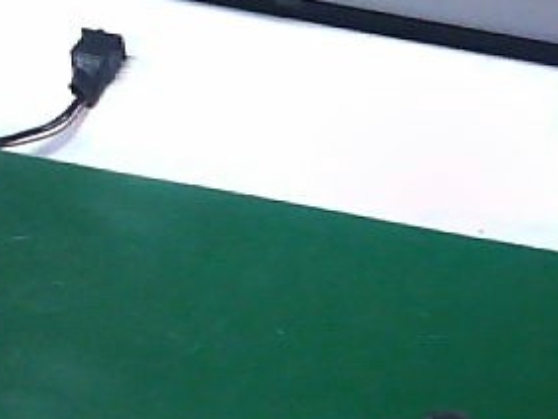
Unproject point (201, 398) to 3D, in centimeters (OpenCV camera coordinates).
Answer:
(-2.3, 5.7, 30.1)

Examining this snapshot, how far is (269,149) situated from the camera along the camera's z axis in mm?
453

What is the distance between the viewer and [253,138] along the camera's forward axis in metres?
0.459

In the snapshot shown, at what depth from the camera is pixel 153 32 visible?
1.661ft

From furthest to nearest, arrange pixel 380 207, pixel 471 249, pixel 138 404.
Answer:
1. pixel 380 207
2. pixel 471 249
3. pixel 138 404

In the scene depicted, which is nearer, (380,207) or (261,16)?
(380,207)

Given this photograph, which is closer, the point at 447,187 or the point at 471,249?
the point at 471,249

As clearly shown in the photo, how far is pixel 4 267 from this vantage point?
0.336 metres

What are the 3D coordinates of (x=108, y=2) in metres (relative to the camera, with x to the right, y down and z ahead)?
(-0.086, -0.105, 0.520)

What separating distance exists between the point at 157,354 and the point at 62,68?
0.221 m

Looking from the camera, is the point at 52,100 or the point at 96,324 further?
the point at 52,100

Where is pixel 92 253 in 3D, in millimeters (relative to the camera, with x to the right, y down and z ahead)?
(-61, 15, 338)

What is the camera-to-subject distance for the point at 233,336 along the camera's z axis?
1.030 ft

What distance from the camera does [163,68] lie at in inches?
19.26

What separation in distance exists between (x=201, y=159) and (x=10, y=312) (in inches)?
5.74

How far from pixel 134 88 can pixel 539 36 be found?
0.203 metres

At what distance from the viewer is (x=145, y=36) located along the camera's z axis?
504 millimetres

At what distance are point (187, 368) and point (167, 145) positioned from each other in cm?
16.9

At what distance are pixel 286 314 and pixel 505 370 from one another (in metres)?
0.073

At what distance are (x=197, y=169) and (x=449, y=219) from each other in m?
0.115

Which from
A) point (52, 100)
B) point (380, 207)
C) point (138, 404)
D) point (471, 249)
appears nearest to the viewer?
point (138, 404)

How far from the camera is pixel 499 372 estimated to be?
299 millimetres

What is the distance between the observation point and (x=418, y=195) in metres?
0.432
